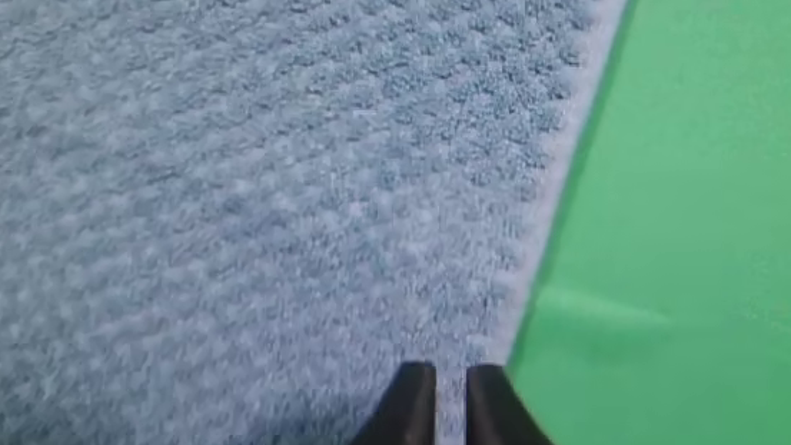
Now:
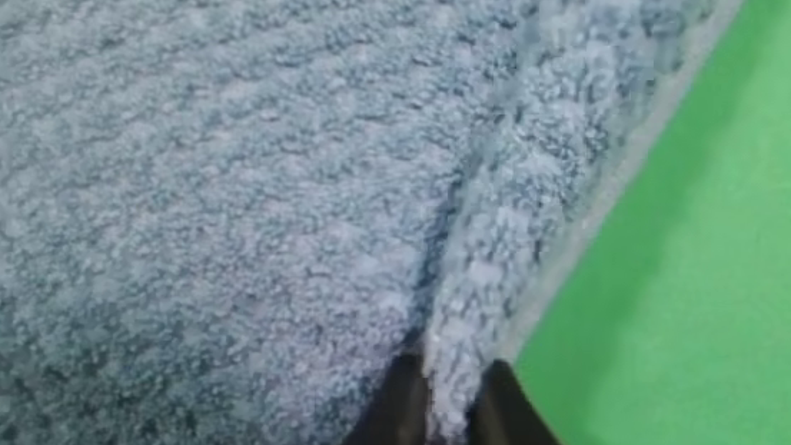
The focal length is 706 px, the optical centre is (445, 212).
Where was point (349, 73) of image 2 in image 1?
out of view
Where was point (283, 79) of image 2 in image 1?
out of view
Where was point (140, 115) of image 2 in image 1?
out of view
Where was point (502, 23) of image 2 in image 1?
out of view
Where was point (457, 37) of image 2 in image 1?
out of view
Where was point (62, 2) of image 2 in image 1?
out of view
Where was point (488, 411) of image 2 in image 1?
on the gripper
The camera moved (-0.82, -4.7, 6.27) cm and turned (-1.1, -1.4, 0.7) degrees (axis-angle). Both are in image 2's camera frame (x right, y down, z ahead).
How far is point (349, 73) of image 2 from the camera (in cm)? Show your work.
Match in image 1: out of view, so can't triangulate
Estimated depth ≈ 12.5 cm
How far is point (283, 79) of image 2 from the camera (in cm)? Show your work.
Match in image 1: out of view, so can't triangulate
Estimated depth ≈ 12.6 cm
